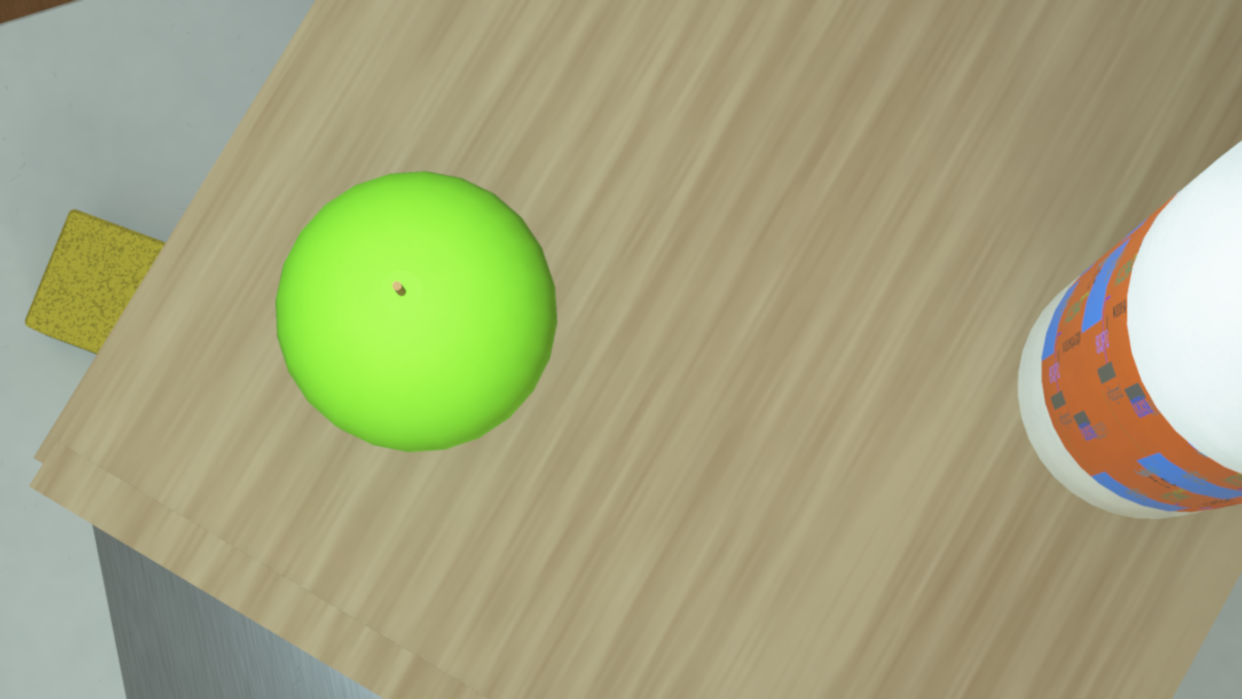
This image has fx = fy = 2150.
<question>What's the distance to the point at (604, 554) from the camera position? Roughly is fine.</question>
<answer>Close to 63 cm.</answer>
<question>What's the distance to the point at (54, 295) from the camera position? Roughly is fine.</question>
<answer>Close to 107 cm.</answer>
<question>What's the distance to the point at (974, 380) from the camera position? Roughly is fine.</question>
<answer>Close to 63 cm.</answer>
<question>What's the distance to the point at (399, 225) from the camera position? Roughly is fine.</question>
<answer>Close to 57 cm.</answer>
<question>What's the distance to the point at (98, 341) from the camera position? Roughly is fine.</question>
<answer>Close to 107 cm.</answer>
<question>What's the distance to the point at (139, 271) from the camera position? Roughly is fine.</question>
<answer>Close to 107 cm.</answer>
<question>How far is the point at (1065, 294) from me, looking through this camera? Roughly is fine.</question>
<answer>Roughly 59 cm.</answer>
